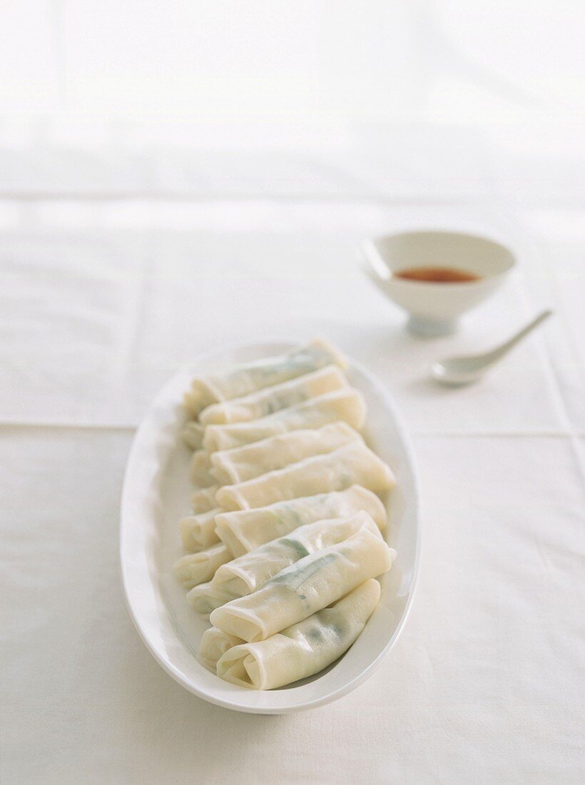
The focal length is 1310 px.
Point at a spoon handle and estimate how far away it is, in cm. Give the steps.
Position in the image: (524, 332)
Opposite edges: (497, 354), (551, 310)
Size in pixels = sqrt((551 - 497)^2 + (354 - 310)^2) = 70 px
Real size ≈ 5.4 cm
Distance = focal length * real size / size in pixels = 1310 * 5.4 / 70 = 101.1 cm
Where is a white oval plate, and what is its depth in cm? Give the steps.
Position in the image: (161, 544)
Opposite edges: (145, 419), (359, 683)
Size in pixels = sqrt((359 - 145)^2 + (683 - 419)^2) = 340 px
Real size ≈ 20.9 cm
Distance = focal length * real size / size in pixels = 1310 * 20.9 / 340 = 80.5 cm
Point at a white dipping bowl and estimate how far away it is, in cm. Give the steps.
Position in the image: (436, 295)
Opposite edges: (367, 273), (506, 275)
Size in pixels = sqrt((506 - 367)^2 + (275 - 273)^2) = 139 px
Real size ≈ 11.3 cm
Distance = focal length * real size / size in pixels = 1310 * 11.3 / 139 = 106.5 cm
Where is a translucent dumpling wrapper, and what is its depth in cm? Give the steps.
Position in the image: (305, 588)
Opposite edges: (220, 629), (387, 546)
Size in pixels = sqrt((387 - 220)^2 + (629 - 546)^2) = 186 px
Real size ≈ 10.8 cm
Distance = focal length * real size / size in pixels = 1310 * 10.8 / 186 = 76.1 cm
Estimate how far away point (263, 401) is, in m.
0.914
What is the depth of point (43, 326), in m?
1.061
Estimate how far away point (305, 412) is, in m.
0.894
